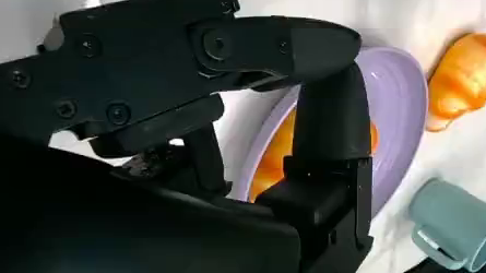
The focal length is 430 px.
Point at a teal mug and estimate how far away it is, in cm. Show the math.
Pixel: (458, 225)
Edge pixels: (435, 261), (471, 195)
Span in the image = √((471 - 435)² + (261 - 195)²) = 75 px
Actual span ≈ 8.6 cm
Distance from the camera = focal length × actual span / span in the image = 430 × 8.6 / 75 = 49.3 cm
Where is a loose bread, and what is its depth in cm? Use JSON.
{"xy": [469, 90], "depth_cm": 39.3}
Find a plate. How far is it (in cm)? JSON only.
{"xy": [399, 128], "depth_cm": 38.7}
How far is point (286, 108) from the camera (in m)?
0.260
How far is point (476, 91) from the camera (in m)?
0.396
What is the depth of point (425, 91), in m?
0.360
